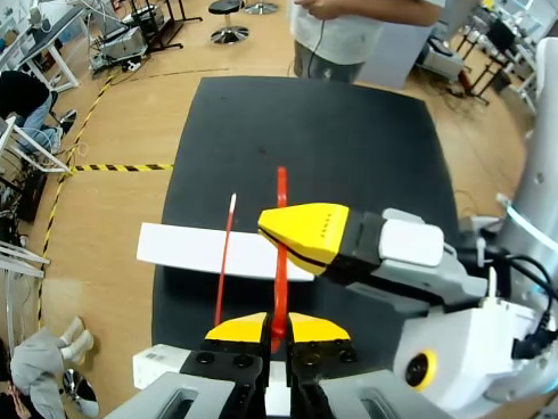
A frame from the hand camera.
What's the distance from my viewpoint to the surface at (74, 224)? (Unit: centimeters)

~122.7 centimeters

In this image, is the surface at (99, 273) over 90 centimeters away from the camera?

Yes

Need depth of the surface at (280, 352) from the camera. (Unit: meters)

~0.388 meters

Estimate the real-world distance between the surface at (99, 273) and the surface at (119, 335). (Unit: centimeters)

~39.1 centimeters

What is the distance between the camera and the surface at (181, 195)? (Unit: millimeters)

~483 millimeters

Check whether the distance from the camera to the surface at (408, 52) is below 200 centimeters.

Yes

